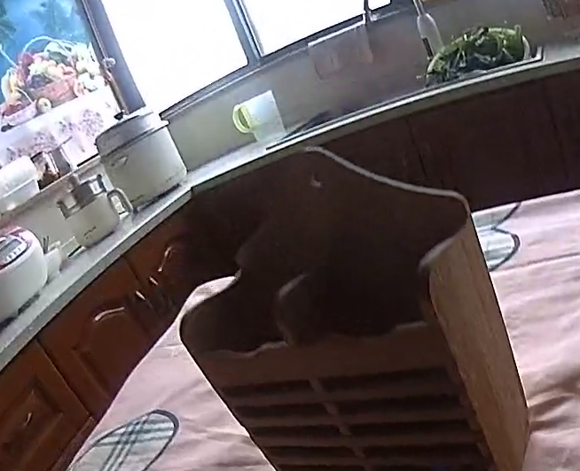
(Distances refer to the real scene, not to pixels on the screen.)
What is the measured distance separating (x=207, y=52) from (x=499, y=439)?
2.356 m

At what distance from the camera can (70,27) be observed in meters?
2.299

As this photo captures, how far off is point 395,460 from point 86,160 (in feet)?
7.117

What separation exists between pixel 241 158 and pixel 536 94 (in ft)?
3.048

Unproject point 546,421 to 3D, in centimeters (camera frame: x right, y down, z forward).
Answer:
(14.3, 10.4, 27.0)

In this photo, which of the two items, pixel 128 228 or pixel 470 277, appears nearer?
pixel 470 277

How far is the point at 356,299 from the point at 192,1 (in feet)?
7.644

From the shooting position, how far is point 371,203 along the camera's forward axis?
270 millimetres

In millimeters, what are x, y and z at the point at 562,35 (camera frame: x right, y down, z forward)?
(773, -654, 1454)

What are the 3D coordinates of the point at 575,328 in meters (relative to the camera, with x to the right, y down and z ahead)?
(0.191, 0.060, 0.329)

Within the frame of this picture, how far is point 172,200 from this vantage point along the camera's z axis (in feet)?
5.426

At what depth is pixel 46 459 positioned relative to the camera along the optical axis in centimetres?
106.6

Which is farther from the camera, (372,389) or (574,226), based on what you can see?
(574,226)

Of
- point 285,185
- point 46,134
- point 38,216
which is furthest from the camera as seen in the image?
point 46,134

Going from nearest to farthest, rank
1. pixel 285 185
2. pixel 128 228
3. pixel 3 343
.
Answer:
pixel 285 185 → pixel 3 343 → pixel 128 228

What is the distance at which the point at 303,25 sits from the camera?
2.135m

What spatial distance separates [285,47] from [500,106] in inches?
45.86

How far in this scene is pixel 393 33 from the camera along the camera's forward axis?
177.1 centimetres

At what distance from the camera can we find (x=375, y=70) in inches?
72.85

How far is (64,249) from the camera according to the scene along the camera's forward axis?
1.710 metres

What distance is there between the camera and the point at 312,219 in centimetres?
29.0

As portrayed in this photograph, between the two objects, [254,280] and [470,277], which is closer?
[470,277]

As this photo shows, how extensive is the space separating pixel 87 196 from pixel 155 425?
1.304 m
